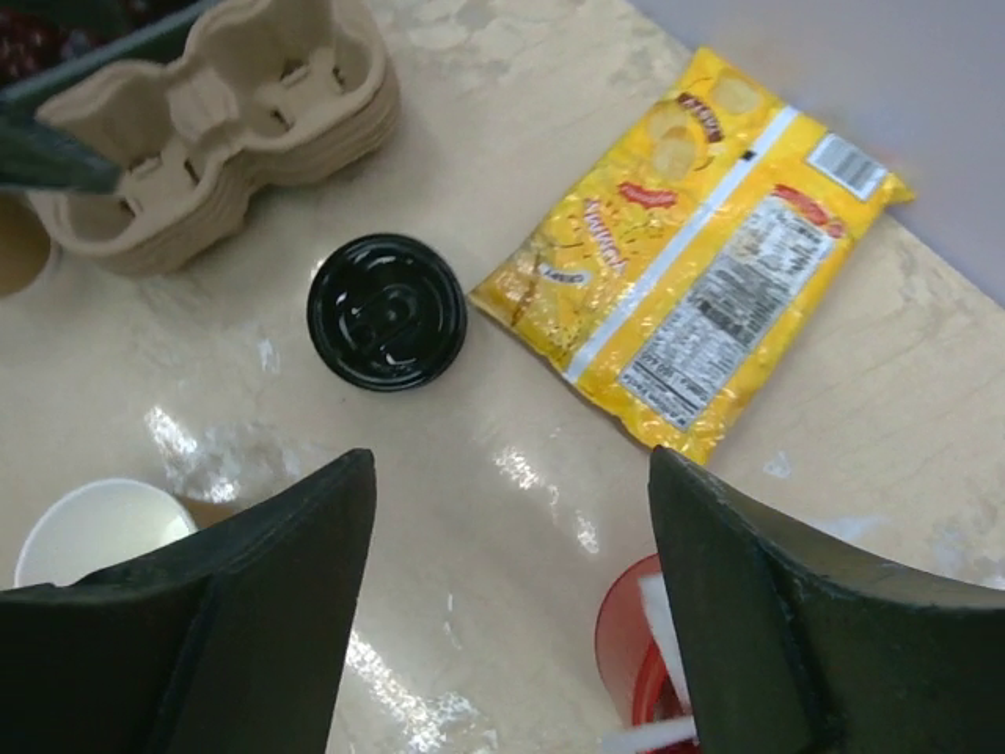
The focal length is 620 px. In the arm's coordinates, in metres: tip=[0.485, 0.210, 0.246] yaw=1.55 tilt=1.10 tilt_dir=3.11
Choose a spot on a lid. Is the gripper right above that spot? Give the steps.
Lid: at (385, 302)
Going straight down, the gripper lands at: (506, 501)
Offset right in the image ≈ -0.072 m
Offset up in the image ≈ 0.114 m
Image right, in the arm's axes = (cos(yaw), sin(yaw)) = (cos(1.55), sin(1.55)) = (0.021, 1.000)
Image up, in the arm's axes = (-sin(yaw), cos(yaw)) = (-1.000, 0.021)
Move = offset right × image right + offset up × image up = -0.072 × (0.021, 1.000) + 0.114 × (-1.000, 0.021) = (-0.116, -0.070) m
Goal = tip + move = (0.485, 0.210) + (-0.116, -0.070) = (0.369, 0.140) m
Distance to move = √((-0.116)² + (-0.070)²) = 0.135 m
Lined up (within 0.02 m)? 0.135 ≥ 0.02, so no
